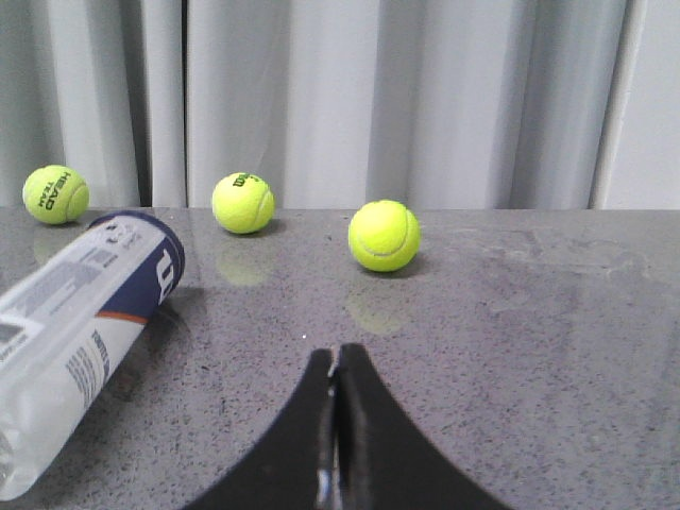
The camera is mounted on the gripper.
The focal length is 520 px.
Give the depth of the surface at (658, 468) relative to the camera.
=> Depth: 10.5 in.
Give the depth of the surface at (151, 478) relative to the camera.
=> Depth: 10.1 in.
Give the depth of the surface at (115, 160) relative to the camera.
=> Depth: 25.4 in.
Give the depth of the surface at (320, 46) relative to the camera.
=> Depth: 24.2 in.
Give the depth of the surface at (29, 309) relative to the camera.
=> Depth: 10.4 in.
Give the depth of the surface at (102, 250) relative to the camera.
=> Depth: 13.4 in.
